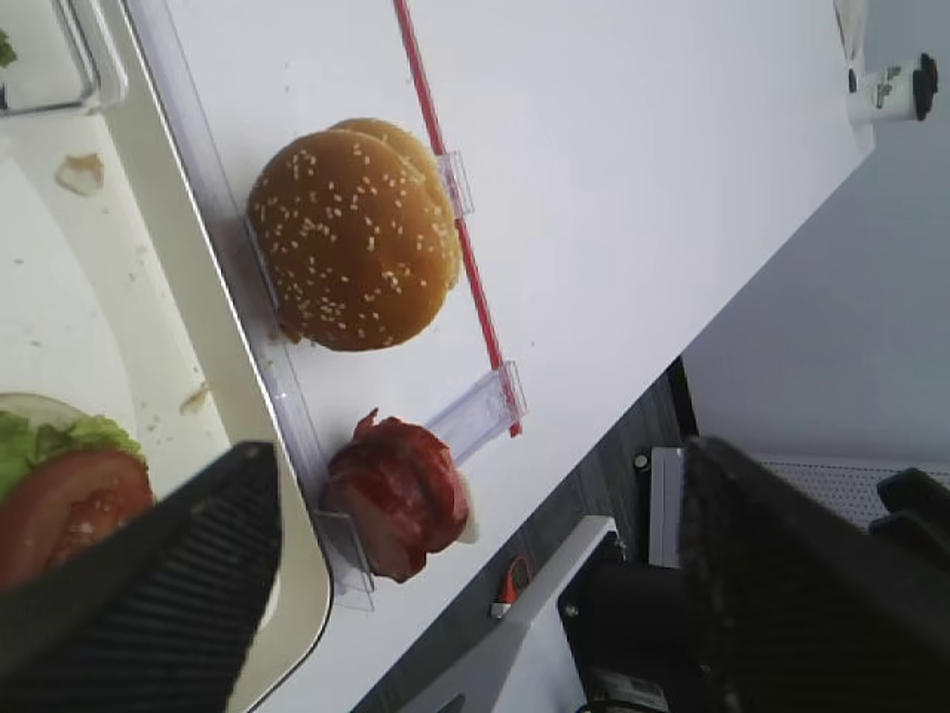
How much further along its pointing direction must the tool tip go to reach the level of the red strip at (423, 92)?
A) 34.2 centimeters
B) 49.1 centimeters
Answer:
A
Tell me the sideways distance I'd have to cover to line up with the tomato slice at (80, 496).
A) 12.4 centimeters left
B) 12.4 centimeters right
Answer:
A
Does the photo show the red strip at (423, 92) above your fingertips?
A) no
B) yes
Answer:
B
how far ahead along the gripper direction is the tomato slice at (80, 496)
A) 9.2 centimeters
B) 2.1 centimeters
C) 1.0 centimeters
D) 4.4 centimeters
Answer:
A
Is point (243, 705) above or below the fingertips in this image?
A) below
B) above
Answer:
A
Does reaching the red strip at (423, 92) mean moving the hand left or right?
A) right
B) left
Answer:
B
